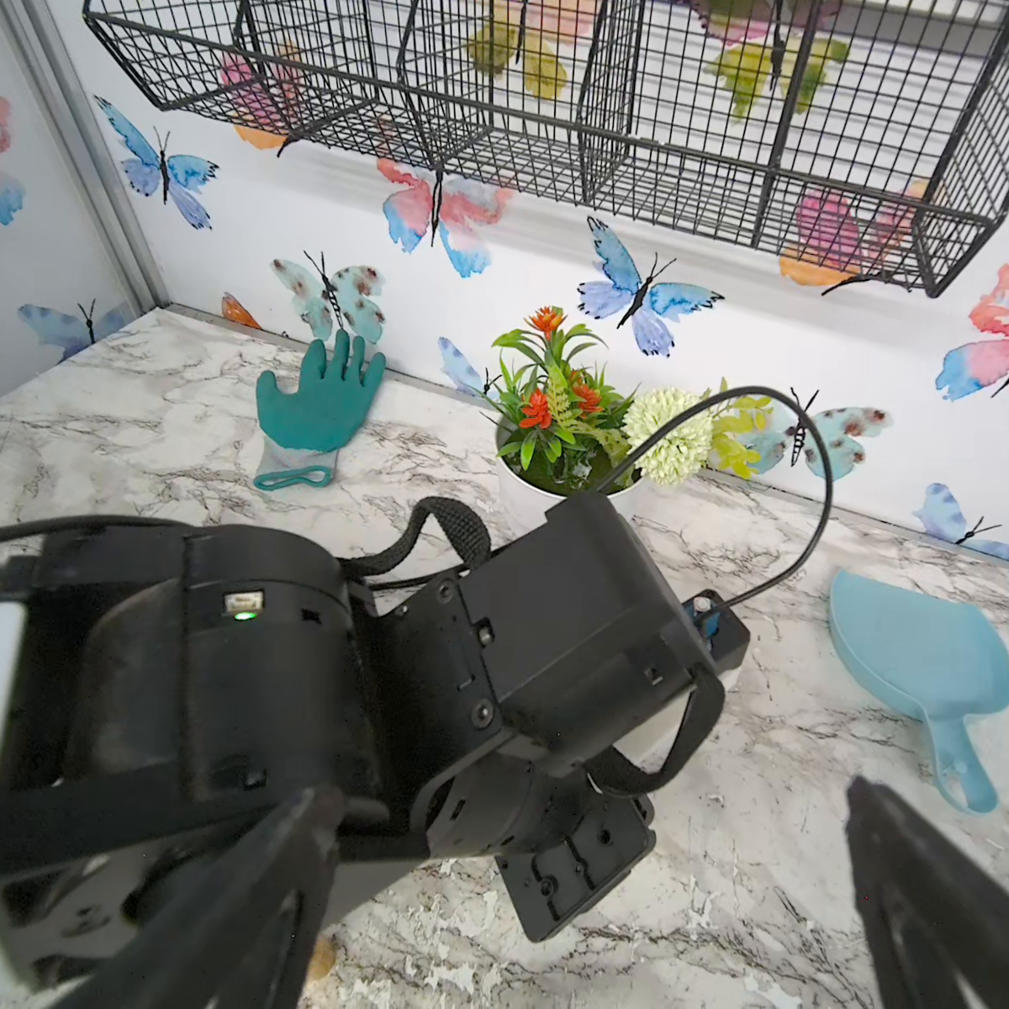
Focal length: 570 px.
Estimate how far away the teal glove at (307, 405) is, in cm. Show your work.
Physical size: about 15.1 cm
Edge pixels: (265, 433), (384, 358)
Size in the image = sqrt((384 - 265)^2 + (433 - 358)^2) = 141 px
Depth = focal length * physical size / size in the image = 570 * 15.1 / 141 = 61.0 cm
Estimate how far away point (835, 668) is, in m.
0.461
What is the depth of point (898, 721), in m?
0.437
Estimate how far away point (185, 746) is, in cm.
10.0
